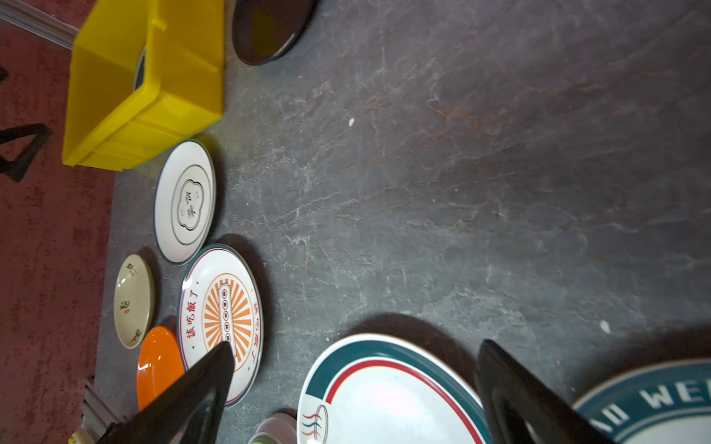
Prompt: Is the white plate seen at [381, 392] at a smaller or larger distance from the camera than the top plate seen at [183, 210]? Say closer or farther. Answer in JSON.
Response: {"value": "closer"}

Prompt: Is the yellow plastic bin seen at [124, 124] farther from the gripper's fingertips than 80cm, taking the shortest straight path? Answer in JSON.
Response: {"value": false}

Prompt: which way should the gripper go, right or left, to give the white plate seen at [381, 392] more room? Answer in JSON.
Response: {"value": "left"}

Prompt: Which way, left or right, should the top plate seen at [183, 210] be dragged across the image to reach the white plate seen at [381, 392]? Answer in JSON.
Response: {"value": "right"}

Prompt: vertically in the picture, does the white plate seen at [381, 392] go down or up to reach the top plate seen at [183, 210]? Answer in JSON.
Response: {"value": "up"}

